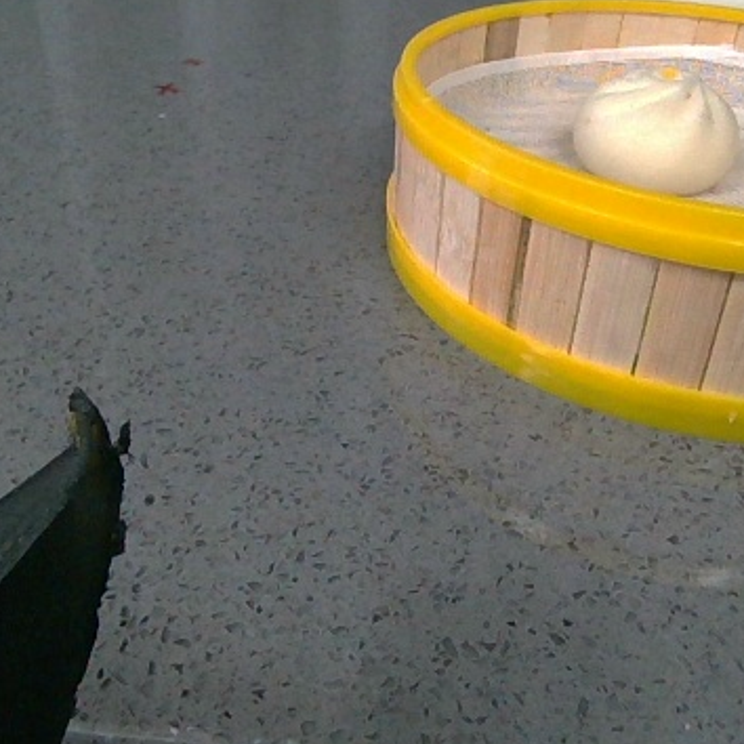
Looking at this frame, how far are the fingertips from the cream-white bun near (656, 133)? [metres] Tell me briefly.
approx 0.21 m
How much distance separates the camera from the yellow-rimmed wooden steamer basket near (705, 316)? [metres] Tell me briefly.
Depth: 0.21 m.
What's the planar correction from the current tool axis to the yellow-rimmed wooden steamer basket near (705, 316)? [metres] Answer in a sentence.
The gripper should go 0.07 m right and 0.04 m down.
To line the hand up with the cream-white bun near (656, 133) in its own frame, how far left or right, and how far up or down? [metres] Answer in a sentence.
The in-plane displacement from the gripper axis to the cream-white bun near (656, 133) amounts to 0.08 m right and 0.03 m down.
